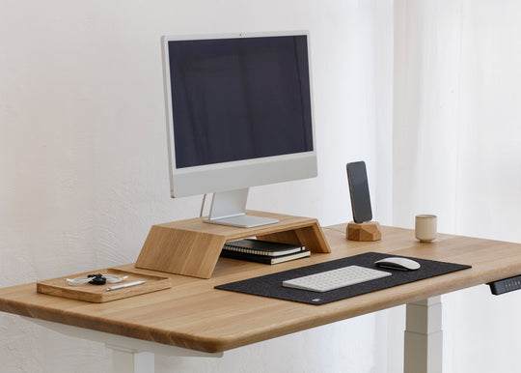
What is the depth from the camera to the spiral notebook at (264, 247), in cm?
340.1
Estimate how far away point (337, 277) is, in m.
3.163
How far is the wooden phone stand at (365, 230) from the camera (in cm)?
360.3
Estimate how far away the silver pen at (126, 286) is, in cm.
310.7
